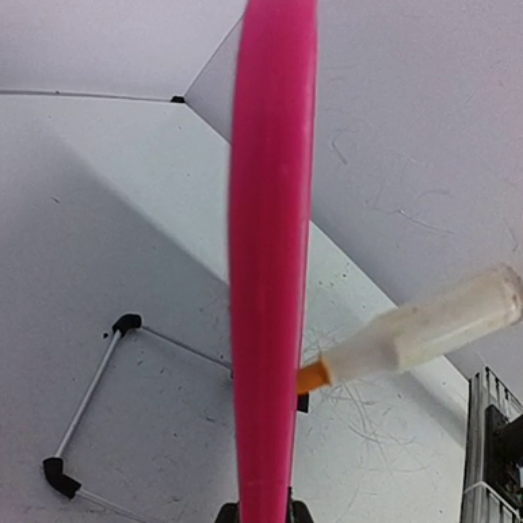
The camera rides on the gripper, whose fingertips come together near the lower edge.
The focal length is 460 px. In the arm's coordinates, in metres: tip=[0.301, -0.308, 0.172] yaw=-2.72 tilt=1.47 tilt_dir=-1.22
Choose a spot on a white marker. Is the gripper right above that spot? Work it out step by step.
White marker: at (455, 319)
Spot straight below the gripper: (268, 516)
Offset right in the picture ≈ -0.015 m (measured parallel to the ground, though from here the point appears right of the landing spot)
Offset up in the picture ≈ -0.006 m (measured parallel to the ground, though from here the point appears above the landing spot)
Picture right, in the arm's axes = (cos(yaw), sin(yaw)) = (cos(-2.72), sin(-2.72)) = (-0.912, -0.409)
Picture up, in the arm's axes = (-sin(yaw), cos(yaw)) = (0.409, -0.912)
Move = offset right * picture right + offset up * picture up = -0.015 * (-0.912, -0.409) + (-0.006) * (0.409, -0.912) = (0.011, 0.012) m
Target = tip + move = (0.301, -0.308) + (0.011, 0.012) = (0.312, -0.296) m
Length of the move = sqrt(0.011^2 + 0.012^2) = 0.016 m
Lined up (within 0.02 m)? 0.016 < 0.02, so yes
